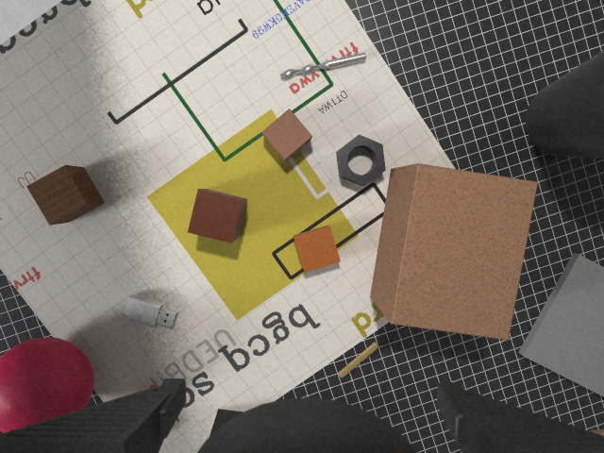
Question: Is the target, the box at [452, 249], left or right of where the fingers are?
Answer: The answer is right.

Question: my fingertips and the block at [287, 135]: how far apart?
Answer: The block at [287, 135] is 20.7 cm away.

Question: State the lateral offset of the block at [316, 248] with respect to the gripper tips.
Answer: 0.2 cm right or so.

Question: Required end-effector translation to the drill bit at [326, 65]?
Answer: About 0.8 cm right, 14.4 cm up and 20.9 cm forward.

Question: From the tips of the fingers, how far is it to the block at [217, 215]?
Answer: Approximately 18.2 cm.

